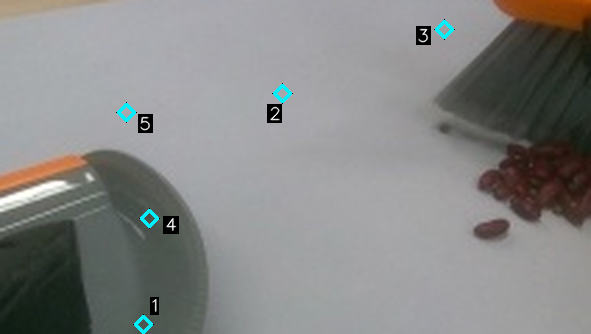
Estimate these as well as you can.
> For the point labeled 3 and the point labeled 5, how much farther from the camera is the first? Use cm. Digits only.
14.8
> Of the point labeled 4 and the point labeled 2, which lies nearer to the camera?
point labeled 4
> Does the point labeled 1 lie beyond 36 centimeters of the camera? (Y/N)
N
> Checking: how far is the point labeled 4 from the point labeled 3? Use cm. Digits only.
30.2
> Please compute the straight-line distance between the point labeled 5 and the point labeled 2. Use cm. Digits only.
8.6
